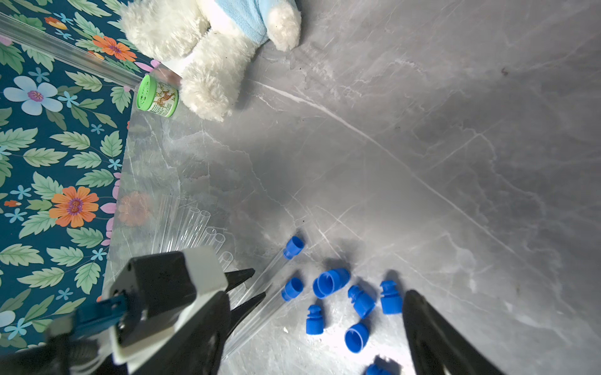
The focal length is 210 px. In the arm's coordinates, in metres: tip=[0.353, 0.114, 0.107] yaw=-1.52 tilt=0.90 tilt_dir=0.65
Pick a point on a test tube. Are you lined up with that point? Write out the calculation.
Test tube: at (295, 245)
Going straight down, the gripper lands at: (380, 274)
Offset right in the image ≈ -0.078 m
Offset up in the image ≈ 0.020 m
Image right, in the arm's axes = (cos(yaw), sin(yaw)) = (cos(-1.52), sin(-1.52)) = (0.051, -0.999)
Image up, in the arm's axes = (-sin(yaw), cos(yaw)) = (0.999, 0.051)
Move = offset right × image right + offset up × image up = -0.078 × (0.051, -0.999) + 0.020 × (0.999, 0.051) = (0.016, 0.079) m
Target = tip + move = (0.353, 0.114) + (0.016, 0.079) = (0.369, 0.193) m
Length of the move = √(0.016² + 0.079²) = 0.081 m
Lined up (within 0.02 m)? 0.081 ≥ 0.02, so no
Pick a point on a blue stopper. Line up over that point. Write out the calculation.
Blue stopper: at (364, 303)
Going straight down, the gripper lands at: (380, 274)
Offset right in the image ≈ -0.010 m
Offset up in the image ≈ -0.020 m
Image right, in the arm's axes = (cos(yaw), sin(yaw)) = (cos(-1.52), sin(-1.52)) = (0.051, -0.999)
Image up, in the arm's axes = (-sin(yaw), cos(yaw)) = (0.999, 0.051)
Move = offset right × image right + offset up × image up = -0.010 × (0.051, -0.999) + (-0.020) × (0.999, 0.051) = (-0.020, 0.009) m
Target = tip + move = (0.353, 0.114) + (-0.020, 0.009) = (0.333, 0.123) m
Length of the move = √((-0.020)² + 0.009²) = 0.022 m
Already lined up (within 0.02 m)? 0.022 ≥ 0.02, so no
